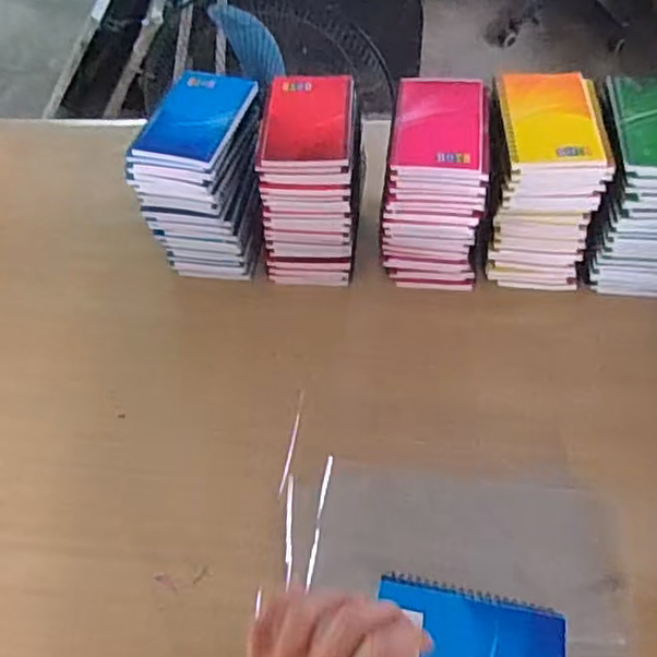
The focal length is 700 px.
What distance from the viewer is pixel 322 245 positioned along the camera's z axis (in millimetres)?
746

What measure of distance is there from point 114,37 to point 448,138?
2121 millimetres

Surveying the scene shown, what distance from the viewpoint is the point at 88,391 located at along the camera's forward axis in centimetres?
71.3

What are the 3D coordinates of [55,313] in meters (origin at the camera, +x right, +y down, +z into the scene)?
(-0.305, -0.016, 0.774)

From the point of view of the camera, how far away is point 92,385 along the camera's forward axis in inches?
28.23

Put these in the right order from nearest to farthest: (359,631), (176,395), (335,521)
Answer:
(359,631)
(335,521)
(176,395)

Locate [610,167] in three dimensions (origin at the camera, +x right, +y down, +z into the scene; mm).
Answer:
(253, -145, 641)

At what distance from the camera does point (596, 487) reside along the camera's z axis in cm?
62.2

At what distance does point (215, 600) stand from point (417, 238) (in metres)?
0.399

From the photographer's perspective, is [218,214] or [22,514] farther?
[218,214]

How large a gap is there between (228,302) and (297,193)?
156 mm

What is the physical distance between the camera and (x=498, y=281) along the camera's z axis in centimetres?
77.3

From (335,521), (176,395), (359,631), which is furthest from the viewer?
(176,395)

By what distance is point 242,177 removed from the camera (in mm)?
747

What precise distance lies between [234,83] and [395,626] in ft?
1.860

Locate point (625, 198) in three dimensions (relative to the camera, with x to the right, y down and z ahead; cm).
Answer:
(27.5, -12.1, 66.1)

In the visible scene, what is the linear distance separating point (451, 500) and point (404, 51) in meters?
2.005

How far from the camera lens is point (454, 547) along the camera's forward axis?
1.975 feet

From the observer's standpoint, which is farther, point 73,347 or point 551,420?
point 73,347

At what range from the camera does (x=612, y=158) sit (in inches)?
25.50

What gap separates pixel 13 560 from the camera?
0.610m

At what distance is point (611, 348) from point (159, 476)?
0.456 meters
